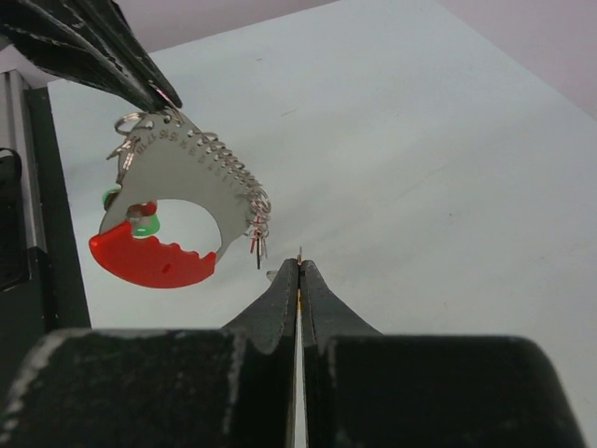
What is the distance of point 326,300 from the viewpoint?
3.89 inches

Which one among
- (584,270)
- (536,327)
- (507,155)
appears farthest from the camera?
(507,155)

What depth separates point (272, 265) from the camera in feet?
1.31

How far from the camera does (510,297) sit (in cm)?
36.8

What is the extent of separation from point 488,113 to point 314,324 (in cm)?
52.8

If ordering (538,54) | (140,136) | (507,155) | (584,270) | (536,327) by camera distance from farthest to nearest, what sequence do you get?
(538,54)
(507,155)
(584,270)
(536,327)
(140,136)

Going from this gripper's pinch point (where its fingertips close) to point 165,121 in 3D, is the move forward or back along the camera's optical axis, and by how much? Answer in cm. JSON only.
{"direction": "forward", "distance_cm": 4.0}

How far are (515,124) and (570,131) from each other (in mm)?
68

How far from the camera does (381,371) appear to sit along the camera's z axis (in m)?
0.03

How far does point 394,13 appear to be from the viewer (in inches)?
25.54

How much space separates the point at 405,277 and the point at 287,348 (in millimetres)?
341

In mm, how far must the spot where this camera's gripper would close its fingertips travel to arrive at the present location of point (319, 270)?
249

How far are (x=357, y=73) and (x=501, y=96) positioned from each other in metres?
0.21

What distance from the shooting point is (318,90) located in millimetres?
554

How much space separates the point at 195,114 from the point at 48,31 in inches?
14.56

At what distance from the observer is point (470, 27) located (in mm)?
602

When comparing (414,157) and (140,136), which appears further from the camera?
(414,157)

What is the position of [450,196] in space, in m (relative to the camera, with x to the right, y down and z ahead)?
(0.177, -0.036, 0.438)

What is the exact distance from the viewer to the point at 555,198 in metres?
0.43

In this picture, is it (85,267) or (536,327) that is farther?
(85,267)

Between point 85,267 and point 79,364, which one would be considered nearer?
point 79,364

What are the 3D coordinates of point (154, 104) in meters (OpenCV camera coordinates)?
(-0.074, -0.061, 0.181)

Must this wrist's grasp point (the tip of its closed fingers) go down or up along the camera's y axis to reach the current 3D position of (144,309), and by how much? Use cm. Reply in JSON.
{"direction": "down", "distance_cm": 6.9}

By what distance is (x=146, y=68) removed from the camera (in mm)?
171

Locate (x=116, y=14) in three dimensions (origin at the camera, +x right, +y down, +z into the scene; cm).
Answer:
(-8.3, -9.4, 16.1)

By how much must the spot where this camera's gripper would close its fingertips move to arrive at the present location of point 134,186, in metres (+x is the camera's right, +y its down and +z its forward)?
(-0.087, -0.038, 0.042)

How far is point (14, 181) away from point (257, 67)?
1.226 ft
